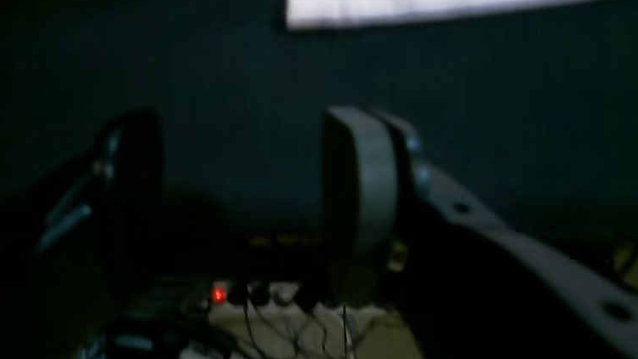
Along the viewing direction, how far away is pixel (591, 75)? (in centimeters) 16.2 centimeters
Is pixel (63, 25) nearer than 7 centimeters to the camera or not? no
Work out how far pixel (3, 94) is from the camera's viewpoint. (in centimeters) 18.5 centimeters
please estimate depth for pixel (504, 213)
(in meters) 0.163 meters
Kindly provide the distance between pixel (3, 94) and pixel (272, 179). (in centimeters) 12.8 centimeters
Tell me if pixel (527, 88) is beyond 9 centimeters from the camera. yes
